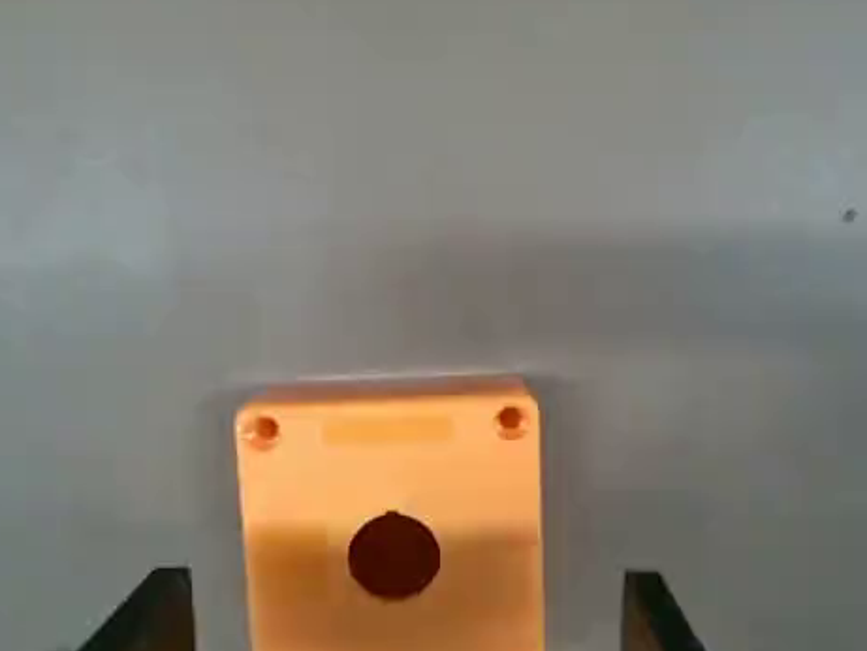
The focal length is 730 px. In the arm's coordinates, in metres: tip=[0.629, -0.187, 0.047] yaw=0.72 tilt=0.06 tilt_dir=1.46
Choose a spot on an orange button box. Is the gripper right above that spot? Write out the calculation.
Orange button box: pixel (388, 544)
Going straight down, the gripper lands at: (414, 549)
Offset right in the image: about -0.006 m
Offset up in the image: about 0.002 m
Image right, in the arm's axes = (cos(yaw), sin(yaw)) = (cos(0.72), sin(0.72)) = (0.752, 0.659)
Image up, in the arm's axes = (-sin(yaw), cos(yaw)) = (-0.659, 0.752)
Move = offset right * image right + offset up * image up = -0.006 * (0.752, 0.659) + 0.002 * (-0.659, 0.752) = (-0.006, -0.002) m
Goal = tip + move = (0.629, -0.187) + (-0.006, -0.002) = (0.623, -0.189) m
Length of the move = sqrt((-0.006)^2 + (-0.002)^2) = 0.006 m
Lined up (within 0.02 m)? 0.006 < 0.02, so yes
